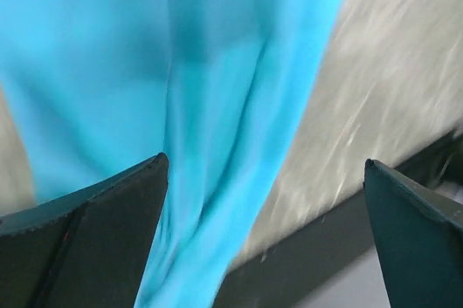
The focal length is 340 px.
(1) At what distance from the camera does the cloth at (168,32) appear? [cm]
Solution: 22.6 centimeters or so.
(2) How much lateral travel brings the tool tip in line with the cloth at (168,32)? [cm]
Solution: Close to 6.9 centimeters to the left.
